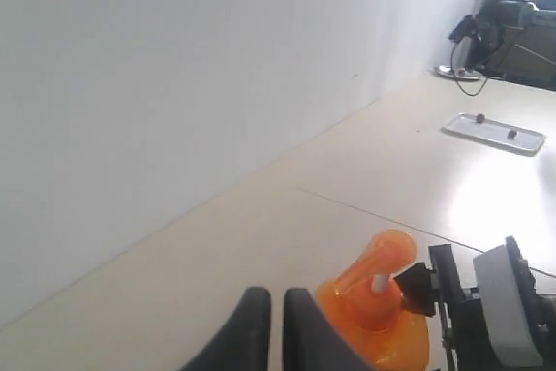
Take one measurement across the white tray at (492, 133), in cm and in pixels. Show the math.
True size ≈ 23.4 cm
Edges: (449, 122), (540, 146)
Apparent size = √((540 − 449)² + (146 − 122)²) = 94 px
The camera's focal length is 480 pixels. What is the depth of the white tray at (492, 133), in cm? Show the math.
Distance from the camera = focal length × true size ÷ apparent size = 480 × 23.4 ÷ 94 = 119.5 cm
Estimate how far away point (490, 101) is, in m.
1.494
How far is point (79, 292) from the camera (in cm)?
67.9
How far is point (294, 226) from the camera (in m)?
0.845
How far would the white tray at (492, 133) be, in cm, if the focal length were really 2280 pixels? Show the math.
Distance from the camera = focal length × true size ÷ apparent size = 2280 × 23.4 ÷ 94 = 567.6 cm
